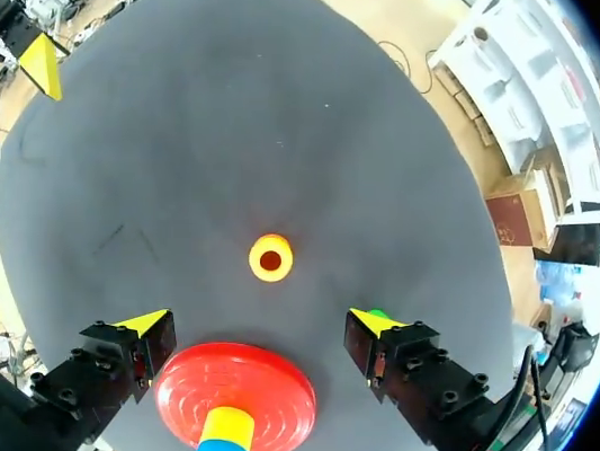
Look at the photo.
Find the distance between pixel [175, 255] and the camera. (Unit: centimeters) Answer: ~19.0 centimeters.
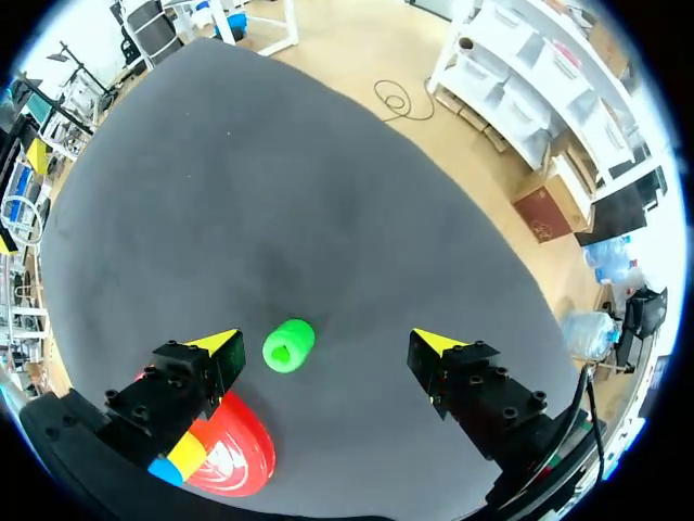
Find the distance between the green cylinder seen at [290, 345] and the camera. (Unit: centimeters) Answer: ~12.0 centimeters.
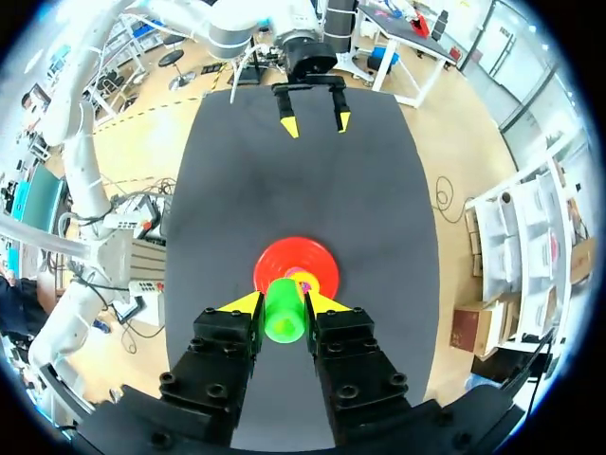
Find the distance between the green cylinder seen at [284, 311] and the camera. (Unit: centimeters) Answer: ~9.8 centimeters.
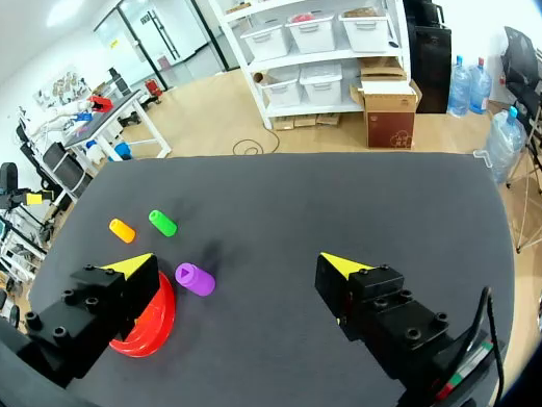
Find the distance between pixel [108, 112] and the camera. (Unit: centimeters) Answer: ~141.5 centimeters.
